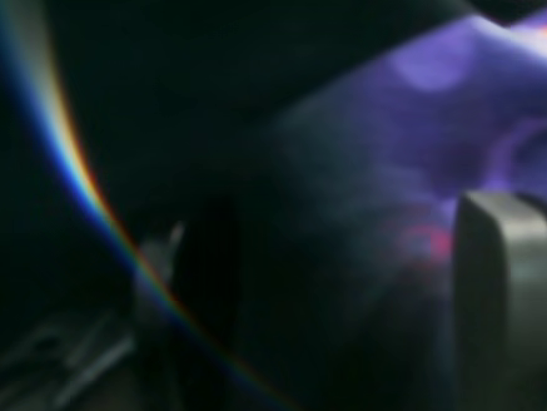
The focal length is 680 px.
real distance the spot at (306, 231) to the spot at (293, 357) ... 23 mm
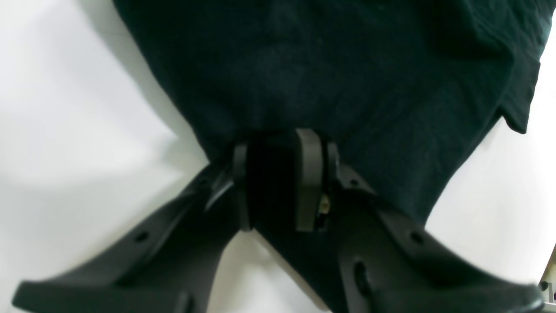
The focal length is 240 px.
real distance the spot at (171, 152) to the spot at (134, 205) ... 28 mm
